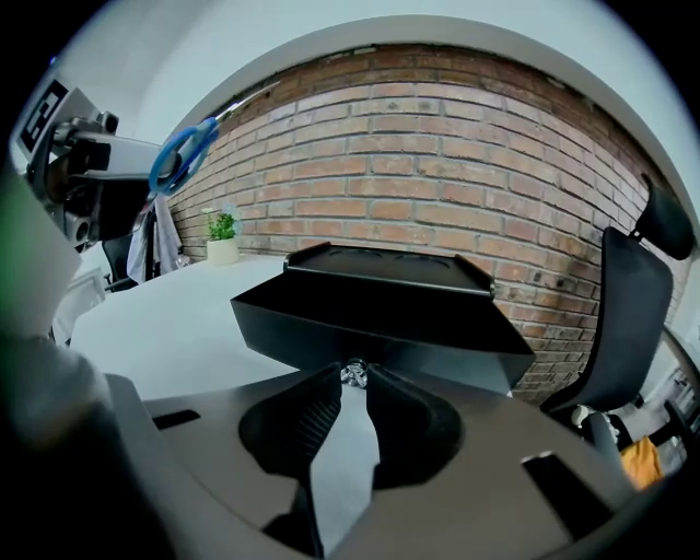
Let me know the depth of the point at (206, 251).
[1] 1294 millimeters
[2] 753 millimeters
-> [2]
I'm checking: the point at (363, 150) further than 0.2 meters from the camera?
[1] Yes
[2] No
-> [1]
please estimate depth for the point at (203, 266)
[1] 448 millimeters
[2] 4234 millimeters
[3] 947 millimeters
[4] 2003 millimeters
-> [1]
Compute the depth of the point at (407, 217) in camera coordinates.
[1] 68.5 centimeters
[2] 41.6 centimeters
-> [2]
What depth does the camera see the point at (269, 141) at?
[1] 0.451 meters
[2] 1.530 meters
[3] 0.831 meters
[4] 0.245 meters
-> [1]
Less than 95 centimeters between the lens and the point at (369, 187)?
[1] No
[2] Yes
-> [2]
